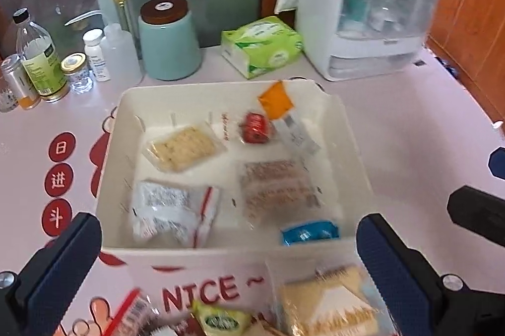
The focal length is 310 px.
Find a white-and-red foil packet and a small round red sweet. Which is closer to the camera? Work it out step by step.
White-and-red foil packet: pixel (172, 209), depth ≈ 35.1 cm
Small round red sweet: pixel (255, 127), depth ≈ 44.6 cm
Compare the depths: 35.1 < 44.6
Closer to the camera: white-and-red foil packet
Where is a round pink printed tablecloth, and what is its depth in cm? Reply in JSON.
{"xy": [415, 140], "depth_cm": 46.5}
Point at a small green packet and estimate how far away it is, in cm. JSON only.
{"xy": [219, 321], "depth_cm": 29.5}
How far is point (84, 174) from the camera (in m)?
0.443
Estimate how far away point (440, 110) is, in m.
0.508
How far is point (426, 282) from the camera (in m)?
0.062
